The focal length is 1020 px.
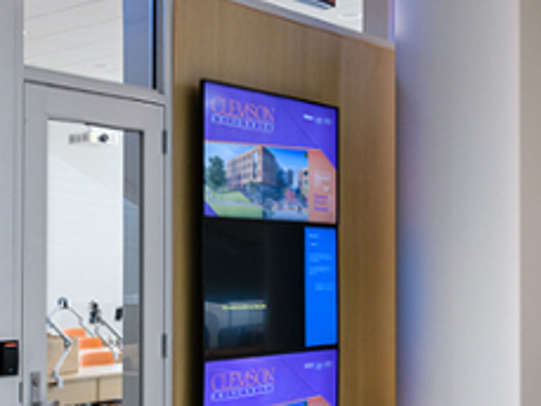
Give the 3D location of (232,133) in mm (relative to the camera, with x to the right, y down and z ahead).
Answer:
(-185, -331, 4922)

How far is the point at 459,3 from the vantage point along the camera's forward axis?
17.9ft

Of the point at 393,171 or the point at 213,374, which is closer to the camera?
the point at 213,374

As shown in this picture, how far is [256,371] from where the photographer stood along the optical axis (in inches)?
197

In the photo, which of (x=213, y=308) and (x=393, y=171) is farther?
(x=393, y=171)

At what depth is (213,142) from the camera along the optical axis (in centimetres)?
481

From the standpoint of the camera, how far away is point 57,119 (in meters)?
4.17

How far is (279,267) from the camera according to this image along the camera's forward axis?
5165 millimetres

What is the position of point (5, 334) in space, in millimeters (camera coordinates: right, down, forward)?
(-1027, 510, 3875)

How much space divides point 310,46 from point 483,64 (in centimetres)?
88

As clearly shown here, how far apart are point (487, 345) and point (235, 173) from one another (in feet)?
5.20

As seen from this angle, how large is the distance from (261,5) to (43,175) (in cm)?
171

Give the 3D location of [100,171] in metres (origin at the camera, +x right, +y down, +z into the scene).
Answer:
(-0.73, -0.14, 4.37)

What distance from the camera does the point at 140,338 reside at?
4.48m

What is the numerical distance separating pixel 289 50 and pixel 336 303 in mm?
1362

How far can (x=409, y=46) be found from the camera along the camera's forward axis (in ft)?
18.2

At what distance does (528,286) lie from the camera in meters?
8.10

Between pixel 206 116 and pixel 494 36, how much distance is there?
1650 mm

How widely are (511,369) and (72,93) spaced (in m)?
2.71

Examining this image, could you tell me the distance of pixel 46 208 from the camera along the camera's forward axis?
4.11 metres
